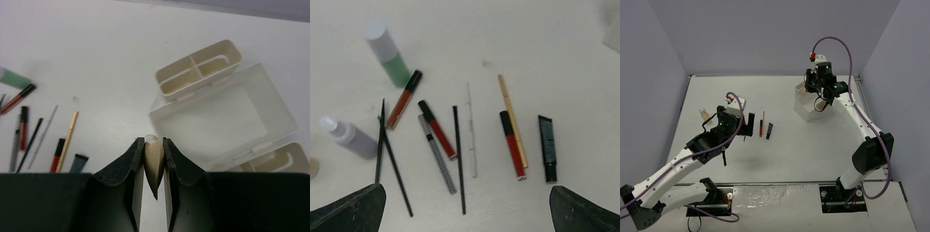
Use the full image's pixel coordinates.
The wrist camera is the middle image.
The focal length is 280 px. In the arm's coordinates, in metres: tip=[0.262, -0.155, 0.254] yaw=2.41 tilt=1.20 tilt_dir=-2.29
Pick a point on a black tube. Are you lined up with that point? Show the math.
Black tube: pixel (547, 148)
Going straight down, the gripper lands at: (478, 226)
Error right in the image: about 0.094 m
Error up in the image: about 0.103 m
Image right, in the arm's axes = (cos(yaw), sin(yaw)) = (cos(2.41), sin(2.41)) = (-0.744, 0.668)
Image up, in the arm's axes = (-sin(yaw), cos(yaw)) = (-0.668, -0.744)
Move = error right * image right + error up * image up = 0.094 * (-0.744, 0.668) + 0.103 * (-0.668, -0.744) = (-0.139, -0.014) m
New position = tip + move = (0.262, -0.155) + (-0.139, -0.014) = (0.123, -0.169) m
Distance to move = sqrt((-0.139)^2 + (-0.014)^2) = 0.140 m
Lined up (within 0.02 m)? 0.140 >= 0.02, so no
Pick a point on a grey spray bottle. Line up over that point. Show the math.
Grey spray bottle: pixel (351, 136)
Going straight down, the gripper lands at: (478, 226)
Error right in the image: about -0.153 m
Error up in the image: about 0.100 m
Image right, in the arm's axes = (cos(yaw), sin(yaw)) = (cos(2.41), sin(2.41)) = (-0.744, 0.668)
Image up, in the arm's axes = (-sin(yaw), cos(yaw)) = (-0.668, -0.744)
Move = error right * image right + error up * image up = -0.153 * (-0.744, 0.668) + 0.100 * (-0.668, -0.744) = (0.047, -0.177) m
New position = tip + move = (0.262, -0.155) + (0.047, -0.177) = (0.309, -0.332) m
Distance to move = sqrt(0.047^2 + (-0.177)^2) = 0.183 m
Already lined up (within 0.02 m)? 0.183 >= 0.02, so no
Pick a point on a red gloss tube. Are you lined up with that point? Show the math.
Red gloss tube: pixel (511, 144)
Going straight down, the gripper lands at: (478, 226)
Error right in the image: about 0.046 m
Error up in the image: about 0.112 m
Image right, in the arm's axes = (cos(yaw), sin(yaw)) = (cos(2.41), sin(2.41)) = (-0.744, 0.668)
Image up, in the arm's axes = (-sin(yaw), cos(yaw)) = (-0.668, -0.744)
Move = error right * image right + error up * image up = 0.046 * (-0.744, 0.668) + 0.112 * (-0.668, -0.744) = (-0.109, -0.053) m
New position = tip + move = (0.262, -0.155) + (-0.109, -0.053) = (0.153, -0.208) m
Distance to move = sqrt((-0.109)^2 + (-0.053)^2) = 0.121 m
Lined up (within 0.02 m)? 0.121 >= 0.02, so no
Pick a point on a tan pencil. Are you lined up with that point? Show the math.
Tan pencil: pixel (509, 110)
Going straight down, the gripper lands at: (478, 226)
Error right in the image: about 0.045 m
Error up in the image: about 0.167 m
Image right, in the arm's axes = (cos(yaw), sin(yaw)) = (cos(2.41), sin(2.41)) = (-0.744, 0.668)
Image up, in the arm's axes = (-sin(yaw), cos(yaw)) = (-0.668, -0.744)
Move = error right * image right + error up * image up = 0.045 * (-0.744, 0.668) + 0.167 * (-0.668, -0.744) = (-0.145, -0.094) m
New position = tip + move = (0.262, -0.155) + (-0.145, -0.094) = (0.117, -0.249) m
Distance to move = sqrt((-0.145)^2 + (-0.094)^2) = 0.173 m
Lined up (within 0.02 m)? 0.173 >= 0.02, so no
